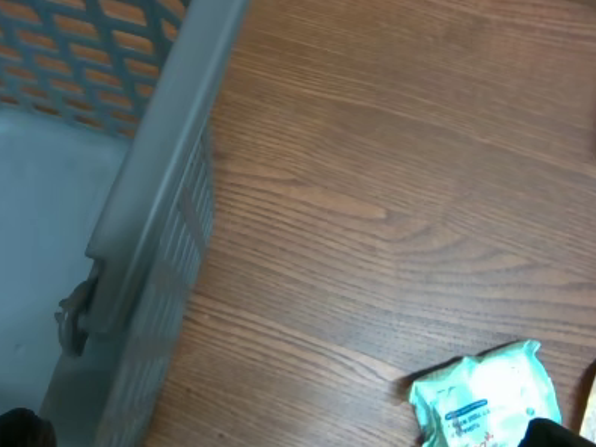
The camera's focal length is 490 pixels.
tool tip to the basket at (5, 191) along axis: 31.2 cm
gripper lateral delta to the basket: 22.4 cm left
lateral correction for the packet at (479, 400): right
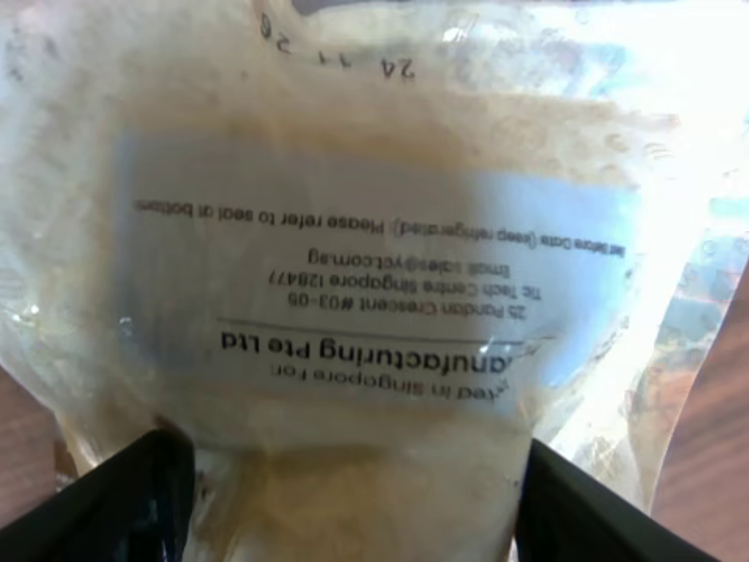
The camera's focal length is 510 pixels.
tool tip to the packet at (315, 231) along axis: 0.5 cm
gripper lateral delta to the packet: 0.3 cm left
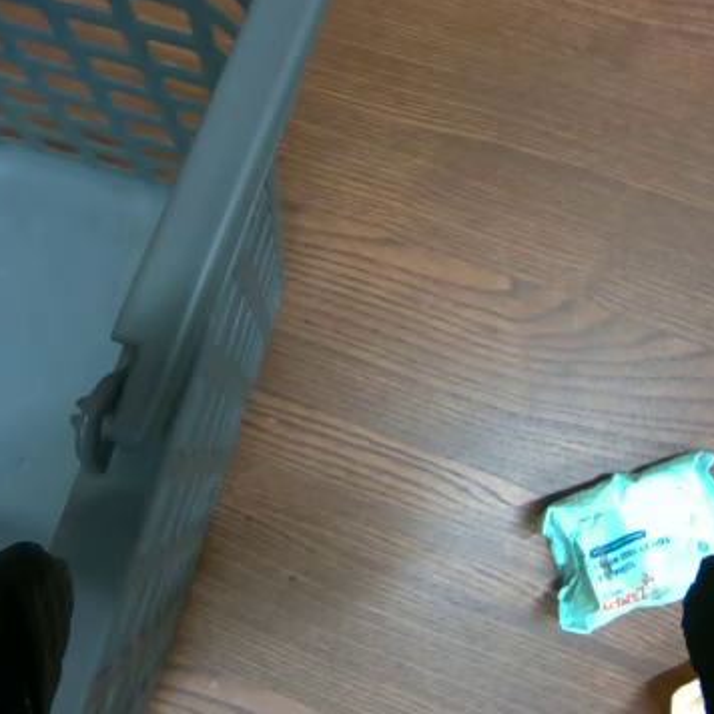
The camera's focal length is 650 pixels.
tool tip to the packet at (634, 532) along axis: 21.4 cm
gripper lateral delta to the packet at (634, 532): 14.9 cm right
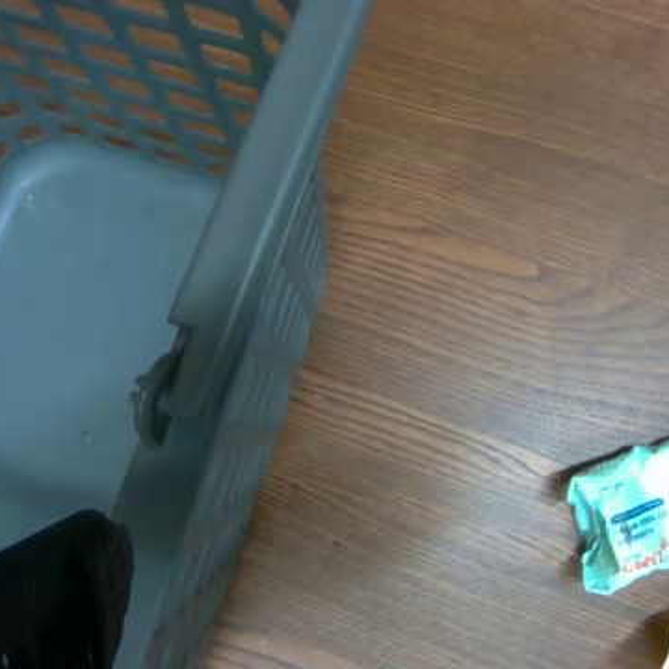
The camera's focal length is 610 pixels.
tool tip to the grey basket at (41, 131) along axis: 33.1 cm
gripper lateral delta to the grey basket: 23.6 cm left
